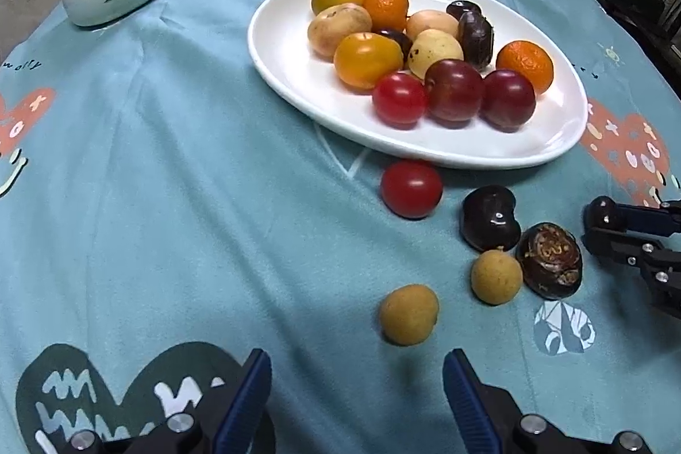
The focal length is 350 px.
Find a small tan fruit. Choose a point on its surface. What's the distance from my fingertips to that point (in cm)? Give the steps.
Where the fingertips would meet: at (355, 355), depth ≈ 13.1 cm
Small tan fruit: at (408, 315), depth ≈ 14.6 cm
Ahead = object depth − fingertip depth = 14.6 − 13.1 = 1.5 cm
Right of the fingertips ≈ 2.2 cm
Down from the fingertips ≈ -1.3 cm
Total distance = √(ahead² + right² + down²) = √(1.5² + 2.2² + (-1.3)²) = 3.0 cm
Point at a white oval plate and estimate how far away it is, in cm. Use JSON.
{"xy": [287, 63], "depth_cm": 20.7}
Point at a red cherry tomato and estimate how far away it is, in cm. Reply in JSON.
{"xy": [399, 97], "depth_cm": 18.1}
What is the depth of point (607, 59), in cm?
29.5
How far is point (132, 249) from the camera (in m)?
0.161
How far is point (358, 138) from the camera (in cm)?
16.6
